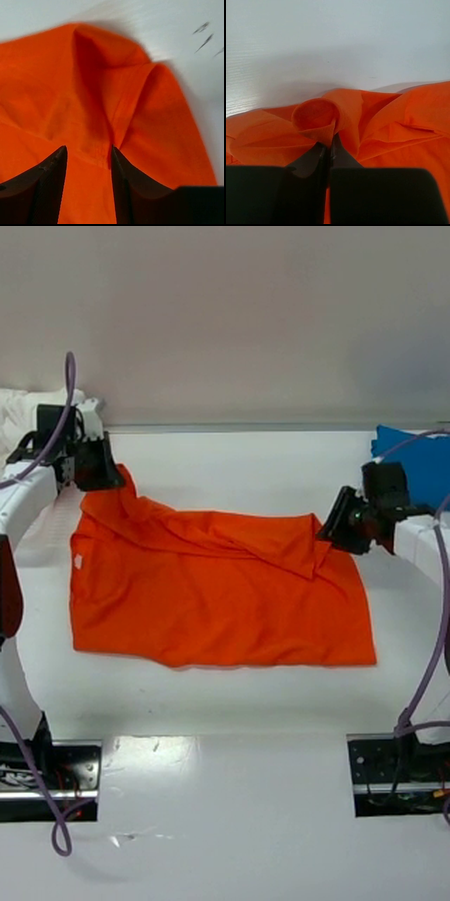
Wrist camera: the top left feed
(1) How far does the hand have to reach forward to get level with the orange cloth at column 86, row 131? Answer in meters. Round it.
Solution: 0.04 m
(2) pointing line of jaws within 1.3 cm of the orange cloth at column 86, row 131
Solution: no
